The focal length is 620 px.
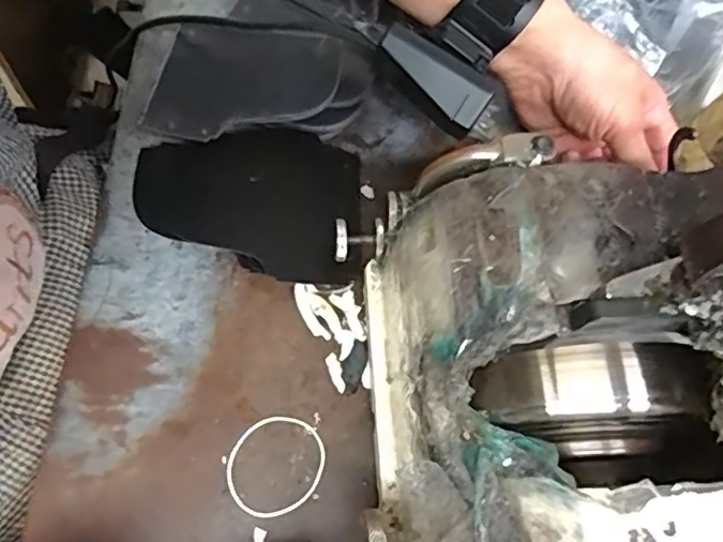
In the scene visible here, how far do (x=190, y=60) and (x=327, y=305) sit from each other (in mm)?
184

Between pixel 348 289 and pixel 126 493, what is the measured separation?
0.170m

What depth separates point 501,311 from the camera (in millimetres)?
248

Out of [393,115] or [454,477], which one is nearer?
[454,477]

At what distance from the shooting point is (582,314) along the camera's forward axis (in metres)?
0.233

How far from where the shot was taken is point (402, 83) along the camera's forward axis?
1.165 feet

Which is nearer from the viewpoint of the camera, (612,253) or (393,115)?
(612,253)

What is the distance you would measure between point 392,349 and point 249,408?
0.089 meters

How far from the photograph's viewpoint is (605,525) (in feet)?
0.709

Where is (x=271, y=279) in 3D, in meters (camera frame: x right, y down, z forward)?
(-0.056, 0.005, 0.382)

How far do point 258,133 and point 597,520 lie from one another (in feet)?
0.963

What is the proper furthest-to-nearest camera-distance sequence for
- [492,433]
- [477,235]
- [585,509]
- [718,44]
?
[718,44] > [477,235] > [492,433] > [585,509]

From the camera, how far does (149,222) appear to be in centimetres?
38.2

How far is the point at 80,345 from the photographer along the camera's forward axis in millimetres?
353

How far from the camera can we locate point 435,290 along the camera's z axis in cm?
27.5

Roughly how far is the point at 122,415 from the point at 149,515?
0.186ft

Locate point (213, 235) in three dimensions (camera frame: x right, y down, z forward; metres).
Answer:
(-0.089, -0.022, 0.369)

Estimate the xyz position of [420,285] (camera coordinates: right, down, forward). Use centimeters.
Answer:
(2.7, 0.7, 28.7)

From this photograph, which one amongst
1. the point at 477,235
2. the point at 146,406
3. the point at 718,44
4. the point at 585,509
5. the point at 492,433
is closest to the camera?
the point at 585,509

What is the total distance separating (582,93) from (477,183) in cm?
11.7

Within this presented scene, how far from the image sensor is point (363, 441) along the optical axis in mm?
353

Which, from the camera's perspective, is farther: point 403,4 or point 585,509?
point 403,4

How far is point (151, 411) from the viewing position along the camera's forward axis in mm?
345
